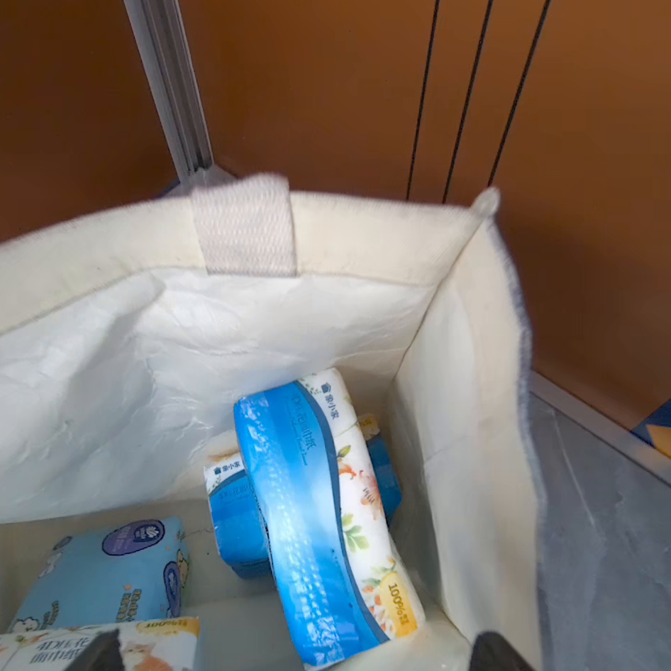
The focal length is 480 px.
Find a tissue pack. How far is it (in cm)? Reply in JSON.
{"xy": [352, 606], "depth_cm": 23.0}
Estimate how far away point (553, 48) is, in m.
0.310
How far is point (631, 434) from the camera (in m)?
0.442
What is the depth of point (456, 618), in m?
0.221
